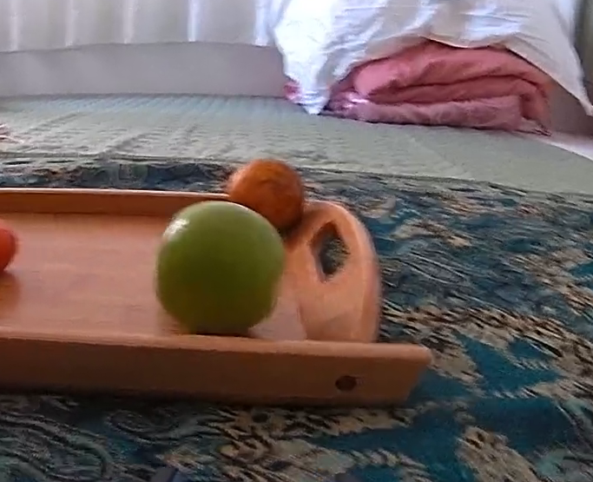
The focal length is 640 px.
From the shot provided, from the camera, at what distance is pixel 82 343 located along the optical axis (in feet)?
0.762

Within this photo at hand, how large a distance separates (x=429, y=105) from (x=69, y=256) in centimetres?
119.8

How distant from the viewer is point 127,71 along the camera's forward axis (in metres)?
1.775

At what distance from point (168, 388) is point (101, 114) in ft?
3.827

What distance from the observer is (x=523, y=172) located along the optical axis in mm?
916

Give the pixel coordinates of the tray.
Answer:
(88, 330)

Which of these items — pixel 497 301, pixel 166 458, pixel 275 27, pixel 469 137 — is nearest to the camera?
pixel 166 458

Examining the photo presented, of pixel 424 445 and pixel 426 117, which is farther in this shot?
pixel 426 117

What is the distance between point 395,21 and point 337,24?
0.135m

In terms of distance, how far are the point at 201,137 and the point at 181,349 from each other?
2.681 feet

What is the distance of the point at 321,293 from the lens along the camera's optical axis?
0.323 meters

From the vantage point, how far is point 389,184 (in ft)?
2.309

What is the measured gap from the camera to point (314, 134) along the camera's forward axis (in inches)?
44.89

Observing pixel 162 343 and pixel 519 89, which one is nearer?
pixel 162 343

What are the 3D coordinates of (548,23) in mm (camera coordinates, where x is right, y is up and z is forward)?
(639, 564, 1502)

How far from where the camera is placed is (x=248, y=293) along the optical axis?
267 mm

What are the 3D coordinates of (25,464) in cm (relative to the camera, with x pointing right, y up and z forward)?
(-9.1, -7.3, 19.5)

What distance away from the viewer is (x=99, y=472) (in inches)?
7.76
